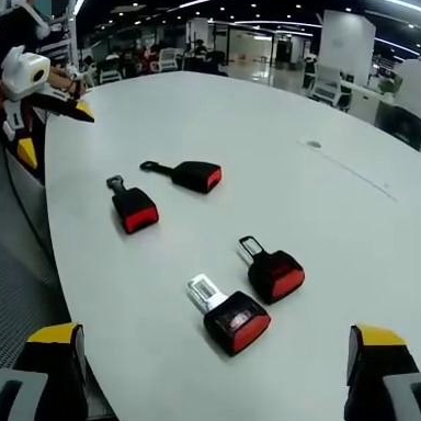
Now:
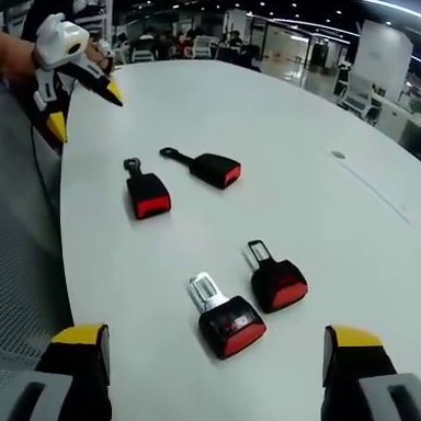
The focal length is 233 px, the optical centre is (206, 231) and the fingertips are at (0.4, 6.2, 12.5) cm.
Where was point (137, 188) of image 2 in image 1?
[123, 203]
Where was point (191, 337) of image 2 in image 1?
[197, 338]
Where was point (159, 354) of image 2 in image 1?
[169, 359]
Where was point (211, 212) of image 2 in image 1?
[197, 216]
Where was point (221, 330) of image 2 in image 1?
[227, 327]
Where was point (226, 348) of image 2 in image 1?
[234, 344]
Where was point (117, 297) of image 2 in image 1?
[119, 311]
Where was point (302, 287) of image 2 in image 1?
[299, 274]
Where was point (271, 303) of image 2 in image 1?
[271, 293]
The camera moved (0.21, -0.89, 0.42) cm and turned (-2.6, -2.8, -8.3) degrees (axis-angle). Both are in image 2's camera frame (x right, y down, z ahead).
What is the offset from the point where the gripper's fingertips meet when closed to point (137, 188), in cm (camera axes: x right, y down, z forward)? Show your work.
Match in image 1: (123, 203)
Lens distortion: small
Corrected for the turn = (123, 203) rotated by (2.6, 2.8, 8.3) degrees = (141, 182)
Shift in y = 182 - 188 = -6 px, too small to triangulate
Depth by eye ≈ 30.5 cm
Right of the camera ≈ -9.3 cm
Down from the camera ≈ -6.0 cm
From the fingertips = (right, down, depth) - fingertips = (-9.3, -6.0, 30.5) - (0.4, 6.2, 12.5) = (-9.7, -12.2, 18.0) cm
Is that point where the fingertips would close? no
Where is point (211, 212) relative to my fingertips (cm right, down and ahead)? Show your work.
Match in image 1: (197, 216)
Lens distortion: small
Corrected for the turn = (197, 216) rotated by (2.6, 2.8, 8.3) degrees = (211, 205)
Shift in y = 205 - 212 = -7 px, too small to triangulate
Depth by eye ≈ 33.0 cm
Right of the camera = (x - centre x) · depth / focal length = (211 - 206) · 33.0 / 233 = 0.7 cm
Down from the camera = (y - centre y) · depth / focal length = (212 - 231) · 33.0 / 233 = -2.7 cm
From the fingertips = (right, down, depth) - fingertips = (0.7, -2.7, 33.0) - (0.4, 6.2, 12.5) = (0.3, -8.9, 20.5) cm
Is that point where the fingertips would close? no
